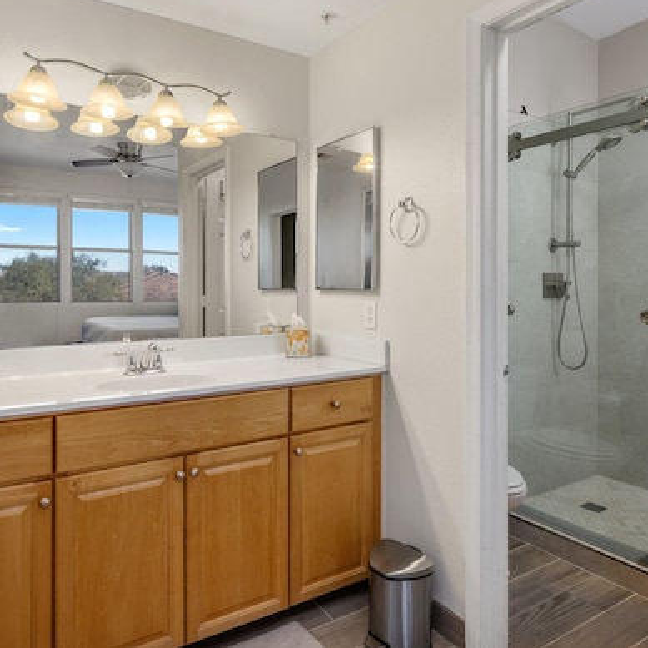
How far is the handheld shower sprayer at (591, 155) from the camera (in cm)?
248.8
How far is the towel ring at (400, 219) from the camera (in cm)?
193.3
